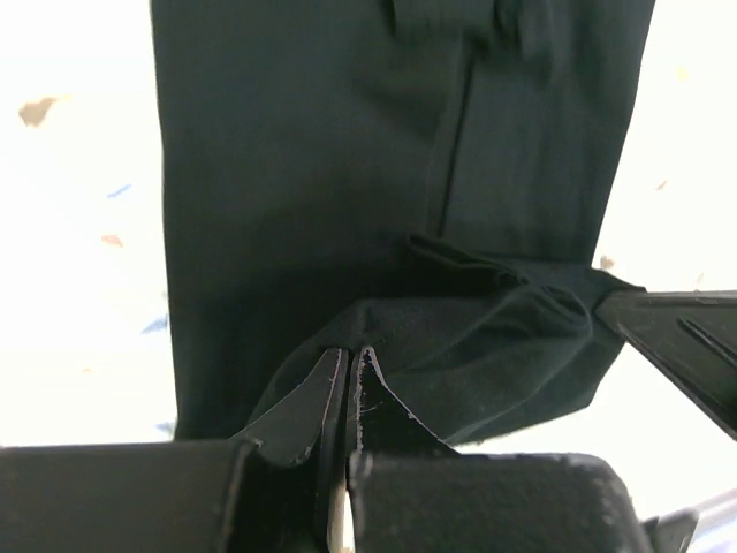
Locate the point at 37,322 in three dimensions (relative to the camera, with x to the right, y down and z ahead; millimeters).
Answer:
(-128, 16, 167)

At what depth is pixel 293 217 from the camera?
197 millimetres

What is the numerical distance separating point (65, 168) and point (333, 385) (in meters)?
0.129

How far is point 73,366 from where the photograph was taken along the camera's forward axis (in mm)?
177

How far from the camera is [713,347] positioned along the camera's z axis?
7.33 inches

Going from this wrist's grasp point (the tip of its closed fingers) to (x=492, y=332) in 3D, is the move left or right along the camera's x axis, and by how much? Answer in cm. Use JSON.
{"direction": "right", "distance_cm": 6.7}

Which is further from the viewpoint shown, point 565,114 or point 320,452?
point 565,114

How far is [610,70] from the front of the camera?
9.61 inches

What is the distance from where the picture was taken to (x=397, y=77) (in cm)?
19.8

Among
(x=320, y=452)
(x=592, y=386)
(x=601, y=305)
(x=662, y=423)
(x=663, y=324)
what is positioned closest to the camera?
(x=320, y=452)

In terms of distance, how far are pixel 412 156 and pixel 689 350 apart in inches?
5.89

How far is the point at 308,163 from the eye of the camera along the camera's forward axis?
19.3 centimetres

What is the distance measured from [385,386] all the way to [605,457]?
37.0 centimetres

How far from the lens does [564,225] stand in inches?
10.52

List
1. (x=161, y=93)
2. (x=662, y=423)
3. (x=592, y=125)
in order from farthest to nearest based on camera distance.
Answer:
(x=662, y=423) > (x=592, y=125) > (x=161, y=93)

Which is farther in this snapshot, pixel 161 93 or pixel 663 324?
pixel 663 324

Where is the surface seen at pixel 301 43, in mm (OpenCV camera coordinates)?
(-30, -94, 177)

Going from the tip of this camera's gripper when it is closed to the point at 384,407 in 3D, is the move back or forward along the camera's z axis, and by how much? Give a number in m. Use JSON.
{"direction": "back", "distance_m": 0.056}

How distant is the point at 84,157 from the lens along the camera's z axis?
158 mm

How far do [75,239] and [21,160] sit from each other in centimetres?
3.0

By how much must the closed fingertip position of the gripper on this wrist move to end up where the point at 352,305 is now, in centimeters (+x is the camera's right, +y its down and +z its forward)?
(-0.2, -1.3, 5.8)

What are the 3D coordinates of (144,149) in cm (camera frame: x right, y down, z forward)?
(-8.6, -4.9, 16.6)

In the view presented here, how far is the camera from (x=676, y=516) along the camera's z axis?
489mm

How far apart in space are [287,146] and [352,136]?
0.099 feet

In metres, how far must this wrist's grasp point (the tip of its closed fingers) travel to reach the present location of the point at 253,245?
0.074

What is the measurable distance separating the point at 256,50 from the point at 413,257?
4.48 inches
